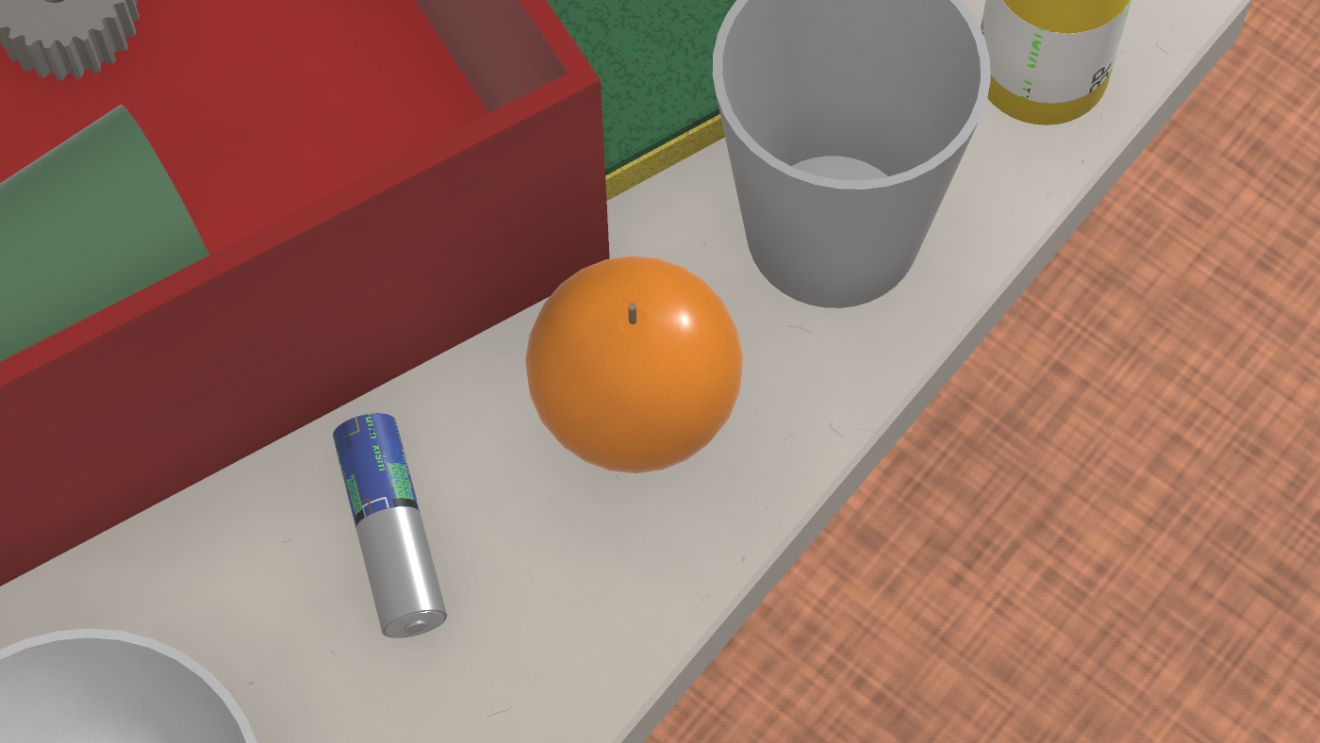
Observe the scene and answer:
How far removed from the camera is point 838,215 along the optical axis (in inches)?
32.21

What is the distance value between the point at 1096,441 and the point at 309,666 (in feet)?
2.728

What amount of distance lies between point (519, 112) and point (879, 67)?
0.140 metres

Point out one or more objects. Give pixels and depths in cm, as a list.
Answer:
- cup (846, 124): 90.3 cm

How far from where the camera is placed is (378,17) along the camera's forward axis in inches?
37.17

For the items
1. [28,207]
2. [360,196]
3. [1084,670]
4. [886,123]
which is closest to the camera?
[360,196]

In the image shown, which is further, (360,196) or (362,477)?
(362,477)

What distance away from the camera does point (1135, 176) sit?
1.665 meters

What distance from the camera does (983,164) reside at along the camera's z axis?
92.1 centimetres

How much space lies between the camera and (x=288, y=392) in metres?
0.856

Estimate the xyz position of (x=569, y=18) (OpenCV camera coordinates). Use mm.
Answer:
(-31, -121, 918)

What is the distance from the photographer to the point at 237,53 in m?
0.938

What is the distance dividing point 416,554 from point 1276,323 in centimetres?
90.4

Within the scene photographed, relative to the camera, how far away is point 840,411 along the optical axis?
0.883 m

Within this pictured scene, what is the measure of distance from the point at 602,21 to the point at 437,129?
0.222ft

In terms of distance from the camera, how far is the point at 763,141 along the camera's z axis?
0.891 metres

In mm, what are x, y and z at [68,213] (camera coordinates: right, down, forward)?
(-183, -49, 830)

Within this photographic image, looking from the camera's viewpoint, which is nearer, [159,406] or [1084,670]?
[159,406]
